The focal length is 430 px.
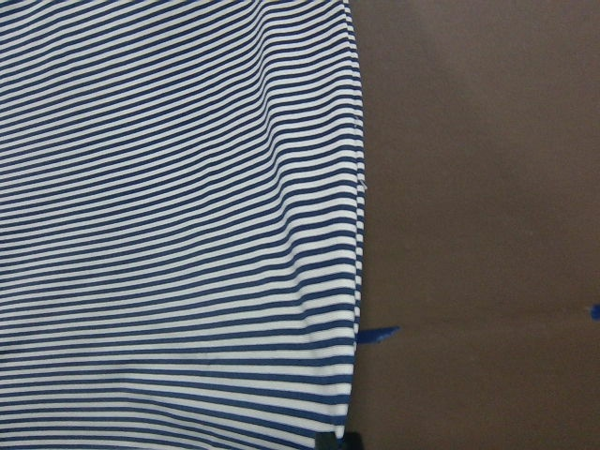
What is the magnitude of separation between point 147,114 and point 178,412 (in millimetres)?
214

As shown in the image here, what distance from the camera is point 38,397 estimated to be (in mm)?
296

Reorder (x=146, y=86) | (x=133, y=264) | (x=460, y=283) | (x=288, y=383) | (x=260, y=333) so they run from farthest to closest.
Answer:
(x=146, y=86) > (x=133, y=264) > (x=460, y=283) > (x=260, y=333) > (x=288, y=383)

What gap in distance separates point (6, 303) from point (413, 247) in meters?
0.297

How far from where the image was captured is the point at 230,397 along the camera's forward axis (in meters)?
0.248

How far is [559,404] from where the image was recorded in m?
0.263

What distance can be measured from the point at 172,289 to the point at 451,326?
187mm

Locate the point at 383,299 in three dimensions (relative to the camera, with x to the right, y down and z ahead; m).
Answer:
(0.056, 0.051, 0.292)

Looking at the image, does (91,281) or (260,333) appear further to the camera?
(91,281)

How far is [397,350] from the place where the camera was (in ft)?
0.950

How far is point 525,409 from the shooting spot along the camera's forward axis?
26.8 centimetres

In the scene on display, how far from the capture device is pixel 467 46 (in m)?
0.264

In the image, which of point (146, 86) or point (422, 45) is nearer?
point (422, 45)

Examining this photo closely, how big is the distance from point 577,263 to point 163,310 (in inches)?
10.40

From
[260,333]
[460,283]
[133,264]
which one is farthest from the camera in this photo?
[133,264]

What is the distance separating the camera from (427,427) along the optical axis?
0.920 ft

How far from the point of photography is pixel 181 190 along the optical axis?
31.0 cm

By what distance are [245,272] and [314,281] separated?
0.180 feet

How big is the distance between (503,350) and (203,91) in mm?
274

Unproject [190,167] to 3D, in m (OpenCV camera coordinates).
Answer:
(-0.080, -0.041, 0.314)

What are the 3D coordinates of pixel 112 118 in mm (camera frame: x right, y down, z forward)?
(-147, -82, 338)

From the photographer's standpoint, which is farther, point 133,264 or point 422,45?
point 133,264

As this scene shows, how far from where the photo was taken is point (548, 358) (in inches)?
10.50
